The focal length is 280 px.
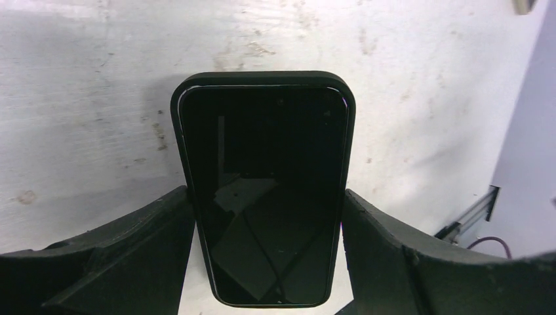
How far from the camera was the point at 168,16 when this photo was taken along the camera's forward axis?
13.4 centimetres

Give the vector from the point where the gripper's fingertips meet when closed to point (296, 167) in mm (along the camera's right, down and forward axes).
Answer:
(14, -14, -23)

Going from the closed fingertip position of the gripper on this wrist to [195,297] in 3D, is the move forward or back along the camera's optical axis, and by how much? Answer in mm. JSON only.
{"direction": "forward", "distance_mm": 50}

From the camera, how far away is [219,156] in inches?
4.84

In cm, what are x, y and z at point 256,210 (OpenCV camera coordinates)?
(-1.0, 2.4, 13.9)

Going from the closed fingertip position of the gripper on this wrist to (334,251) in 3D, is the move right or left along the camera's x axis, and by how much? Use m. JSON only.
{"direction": "right", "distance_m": 0.037}

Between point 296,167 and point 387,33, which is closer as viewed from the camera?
point 296,167

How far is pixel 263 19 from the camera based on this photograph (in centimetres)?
16.5

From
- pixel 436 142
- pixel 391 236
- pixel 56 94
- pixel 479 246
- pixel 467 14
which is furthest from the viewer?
pixel 479 246

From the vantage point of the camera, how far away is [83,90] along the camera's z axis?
0.123m

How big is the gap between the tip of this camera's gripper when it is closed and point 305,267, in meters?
0.050

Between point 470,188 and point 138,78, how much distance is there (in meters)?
0.605

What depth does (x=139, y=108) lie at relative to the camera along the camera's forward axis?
0.457 ft

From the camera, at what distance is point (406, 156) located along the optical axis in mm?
333

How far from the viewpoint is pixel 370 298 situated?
9.6 centimetres

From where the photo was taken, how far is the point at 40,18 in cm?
10.8

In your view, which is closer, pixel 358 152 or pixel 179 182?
pixel 179 182

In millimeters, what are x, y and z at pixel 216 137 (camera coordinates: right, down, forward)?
(-25, -10, 118)

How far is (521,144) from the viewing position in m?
0.598

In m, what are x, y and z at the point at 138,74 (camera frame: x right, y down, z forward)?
(-0.066, -0.041, 0.134)

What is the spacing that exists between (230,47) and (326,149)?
0.084 metres

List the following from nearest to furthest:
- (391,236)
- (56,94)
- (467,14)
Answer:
1. (391,236)
2. (56,94)
3. (467,14)

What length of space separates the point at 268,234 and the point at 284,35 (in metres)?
0.121

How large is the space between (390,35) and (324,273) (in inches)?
8.03

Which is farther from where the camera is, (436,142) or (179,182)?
(436,142)

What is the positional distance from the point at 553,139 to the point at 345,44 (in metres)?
0.612

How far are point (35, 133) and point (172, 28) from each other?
2.98 inches
